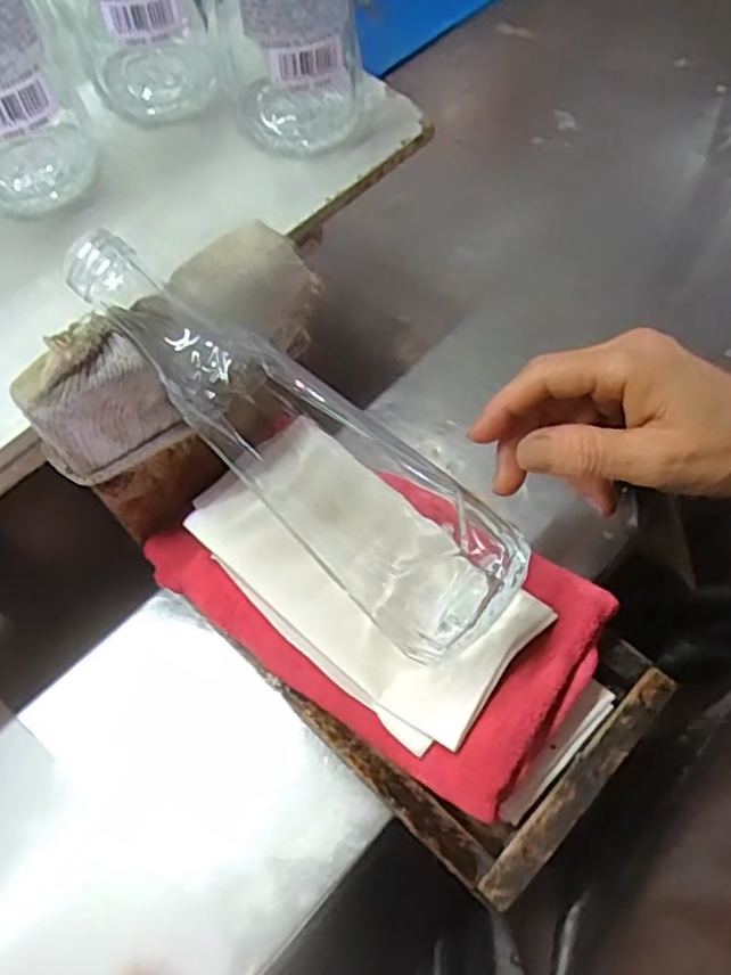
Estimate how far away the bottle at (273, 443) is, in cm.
30.1
